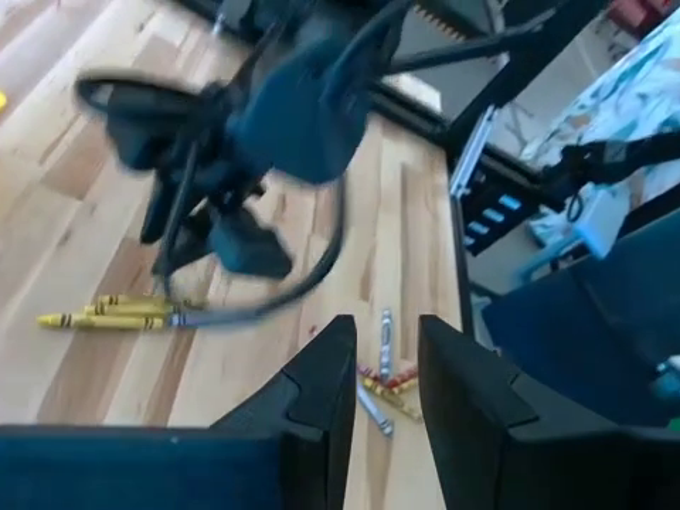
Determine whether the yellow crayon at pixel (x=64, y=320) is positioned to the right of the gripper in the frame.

No

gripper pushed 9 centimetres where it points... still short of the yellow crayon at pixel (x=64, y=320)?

Yes

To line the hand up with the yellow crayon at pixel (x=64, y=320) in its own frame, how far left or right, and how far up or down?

Left 23.3 centimetres; down 11.2 centimetres

